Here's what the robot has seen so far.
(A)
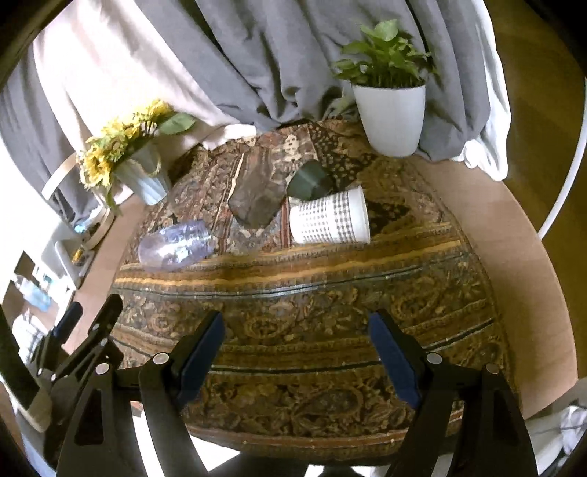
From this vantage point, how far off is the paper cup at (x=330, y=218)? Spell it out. Two hundred sixty millimetres
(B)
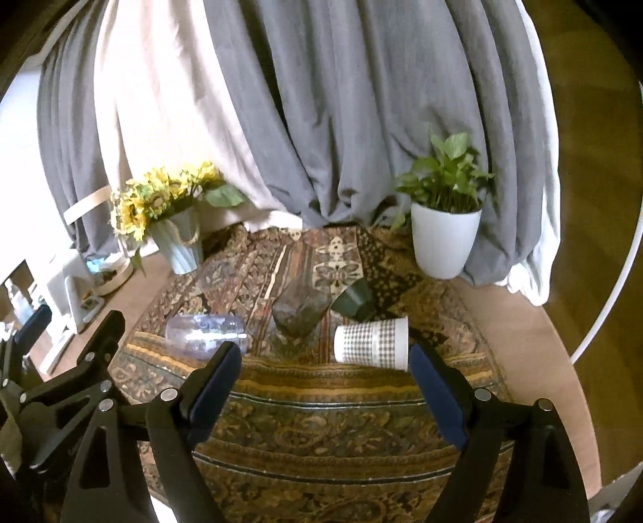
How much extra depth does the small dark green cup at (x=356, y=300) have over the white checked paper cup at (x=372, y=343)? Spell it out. Eighty millimetres
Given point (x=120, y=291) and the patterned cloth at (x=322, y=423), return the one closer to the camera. The patterned cloth at (x=322, y=423)
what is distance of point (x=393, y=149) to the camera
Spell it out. Five hundred nine millimetres
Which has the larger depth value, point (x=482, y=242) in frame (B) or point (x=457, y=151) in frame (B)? Point (x=482, y=242) in frame (B)
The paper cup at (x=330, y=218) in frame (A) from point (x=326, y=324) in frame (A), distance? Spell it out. One hundred twenty-one millimetres
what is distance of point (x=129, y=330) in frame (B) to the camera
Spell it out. Four hundred seven millimetres
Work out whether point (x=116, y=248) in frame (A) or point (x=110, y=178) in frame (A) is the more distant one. Point (x=116, y=248) in frame (A)
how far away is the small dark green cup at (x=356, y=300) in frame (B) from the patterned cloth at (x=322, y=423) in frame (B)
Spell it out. One hundred eighty-six millimetres
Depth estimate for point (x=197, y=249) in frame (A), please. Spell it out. Three hundred twenty millimetres
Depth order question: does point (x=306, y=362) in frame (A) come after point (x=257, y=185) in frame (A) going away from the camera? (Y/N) N
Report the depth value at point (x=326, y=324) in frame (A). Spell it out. Two hundred forty millimetres
